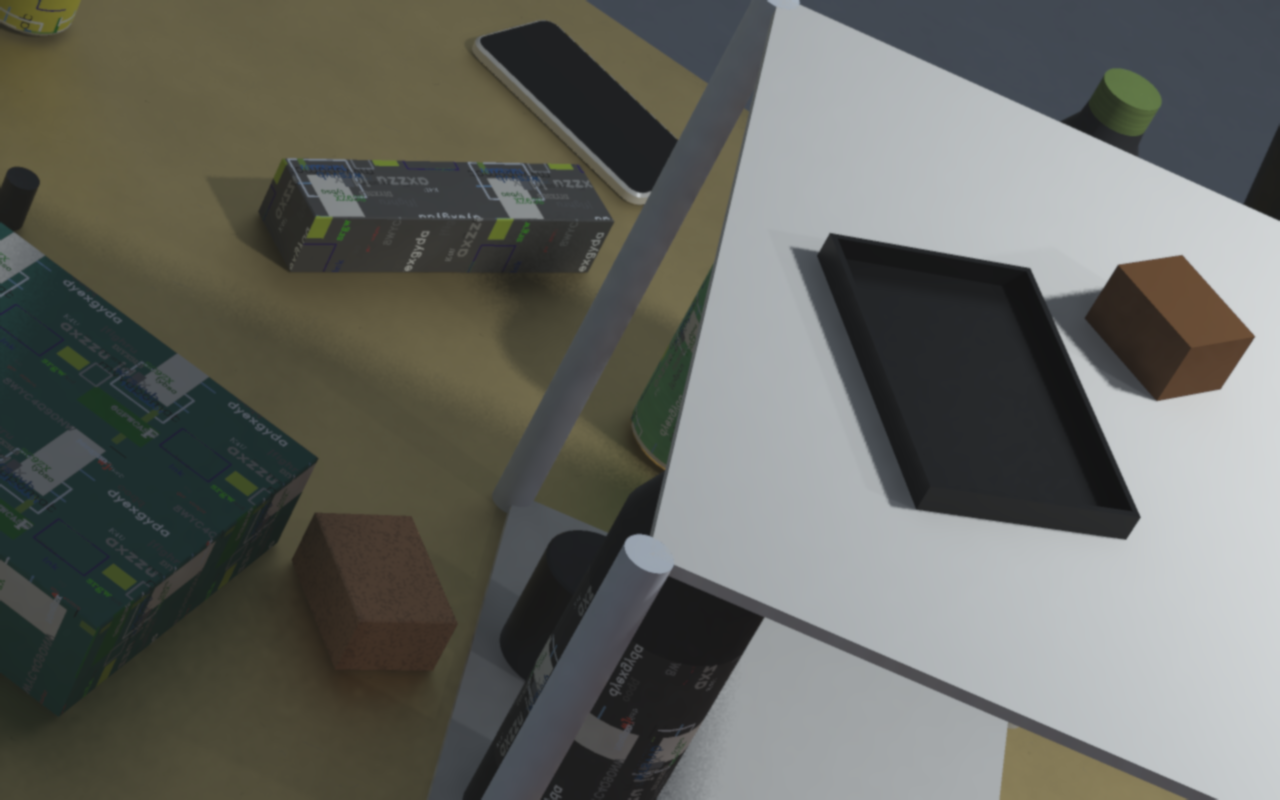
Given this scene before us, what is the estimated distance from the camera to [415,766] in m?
1.860

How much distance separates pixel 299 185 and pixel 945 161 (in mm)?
421

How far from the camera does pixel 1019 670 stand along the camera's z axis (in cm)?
154.7

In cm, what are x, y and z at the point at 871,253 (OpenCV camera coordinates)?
(9.5, -6.0, 170.1)

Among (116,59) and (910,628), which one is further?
(116,59)

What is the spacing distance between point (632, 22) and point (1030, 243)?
2427 millimetres

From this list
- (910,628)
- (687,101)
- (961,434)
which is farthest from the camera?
(687,101)

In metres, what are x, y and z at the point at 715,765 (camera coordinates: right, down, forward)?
(0.035, 0.171, 1.934)

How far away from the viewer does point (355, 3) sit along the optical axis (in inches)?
90.39

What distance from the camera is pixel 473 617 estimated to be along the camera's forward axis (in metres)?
1.952

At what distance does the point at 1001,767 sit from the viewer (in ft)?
6.623

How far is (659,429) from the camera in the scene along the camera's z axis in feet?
6.831

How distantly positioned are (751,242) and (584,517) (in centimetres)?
38.3

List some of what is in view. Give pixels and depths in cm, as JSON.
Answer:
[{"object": "phone", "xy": [580, 105], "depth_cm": 229.6}, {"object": "cylinder", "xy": [17, 196], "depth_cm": 201.2}]

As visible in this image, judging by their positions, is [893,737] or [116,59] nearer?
[893,737]

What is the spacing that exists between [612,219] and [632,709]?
1.559ft

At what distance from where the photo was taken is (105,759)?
178.5cm

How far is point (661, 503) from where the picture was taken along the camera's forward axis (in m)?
1.535
